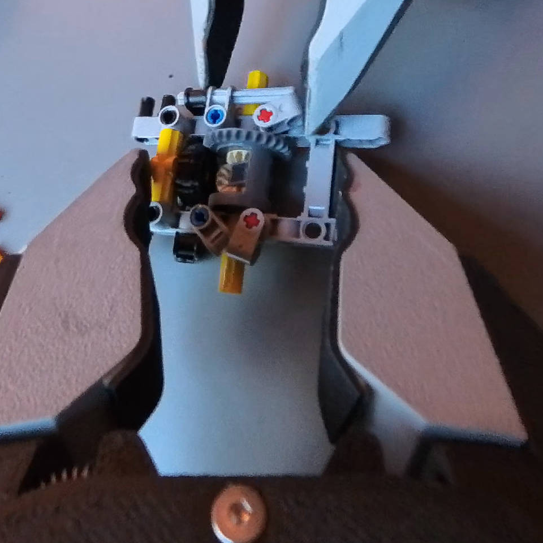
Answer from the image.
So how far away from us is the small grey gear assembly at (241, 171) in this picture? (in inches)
5.3
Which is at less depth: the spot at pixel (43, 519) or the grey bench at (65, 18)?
spot at pixel (43, 519)
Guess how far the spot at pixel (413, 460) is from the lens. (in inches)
2.8
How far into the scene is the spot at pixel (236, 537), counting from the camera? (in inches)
2.3
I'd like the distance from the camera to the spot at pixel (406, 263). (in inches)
3.6
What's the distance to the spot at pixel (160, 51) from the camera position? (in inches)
6.6
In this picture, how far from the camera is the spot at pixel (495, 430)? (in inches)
2.7
